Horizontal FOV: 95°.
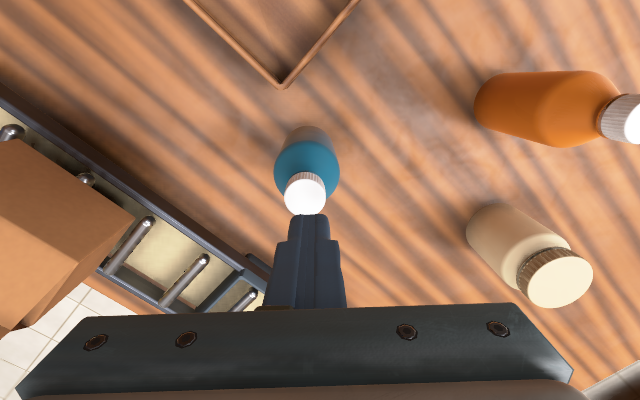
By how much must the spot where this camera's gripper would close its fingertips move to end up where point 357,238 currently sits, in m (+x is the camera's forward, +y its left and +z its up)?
(0.204, -0.053, -0.032)

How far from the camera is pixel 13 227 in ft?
0.691

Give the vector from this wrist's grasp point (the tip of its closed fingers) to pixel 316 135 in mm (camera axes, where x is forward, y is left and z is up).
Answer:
(99, -2, 74)

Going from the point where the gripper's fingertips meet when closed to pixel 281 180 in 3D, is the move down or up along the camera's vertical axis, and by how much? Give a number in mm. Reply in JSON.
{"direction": "up", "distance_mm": 32}

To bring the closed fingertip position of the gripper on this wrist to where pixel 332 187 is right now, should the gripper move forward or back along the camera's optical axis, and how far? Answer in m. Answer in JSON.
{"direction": "forward", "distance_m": 0.073}

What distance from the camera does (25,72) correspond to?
0.943ft

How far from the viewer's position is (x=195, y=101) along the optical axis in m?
0.301

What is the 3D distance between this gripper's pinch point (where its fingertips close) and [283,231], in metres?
0.203

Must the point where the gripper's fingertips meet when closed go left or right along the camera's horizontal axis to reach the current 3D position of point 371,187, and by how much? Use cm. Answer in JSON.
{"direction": "right", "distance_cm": 6.6}

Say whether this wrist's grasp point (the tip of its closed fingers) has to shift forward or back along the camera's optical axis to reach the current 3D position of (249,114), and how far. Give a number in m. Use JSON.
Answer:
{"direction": "forward", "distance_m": 0.144}

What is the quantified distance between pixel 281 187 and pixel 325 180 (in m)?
0.037

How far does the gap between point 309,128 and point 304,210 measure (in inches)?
4.81

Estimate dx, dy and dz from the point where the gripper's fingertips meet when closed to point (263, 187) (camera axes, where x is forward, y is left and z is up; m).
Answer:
(0.175, 0.060, 0.031)

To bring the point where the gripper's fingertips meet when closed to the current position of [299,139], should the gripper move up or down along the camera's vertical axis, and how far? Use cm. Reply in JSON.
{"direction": "up", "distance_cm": 6.6}

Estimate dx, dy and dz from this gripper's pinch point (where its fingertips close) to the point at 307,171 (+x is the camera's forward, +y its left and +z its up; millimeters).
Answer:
(42, 3, 37)

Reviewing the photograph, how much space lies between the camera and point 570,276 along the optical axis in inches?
10.21

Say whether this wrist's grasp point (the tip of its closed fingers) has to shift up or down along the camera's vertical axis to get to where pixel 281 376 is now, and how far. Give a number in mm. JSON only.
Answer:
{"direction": "down", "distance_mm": 18}

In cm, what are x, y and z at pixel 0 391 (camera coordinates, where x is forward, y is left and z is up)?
(158.3, 173.2, -103.8)

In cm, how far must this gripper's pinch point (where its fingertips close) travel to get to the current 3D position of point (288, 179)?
6.6

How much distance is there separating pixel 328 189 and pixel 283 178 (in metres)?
0.036
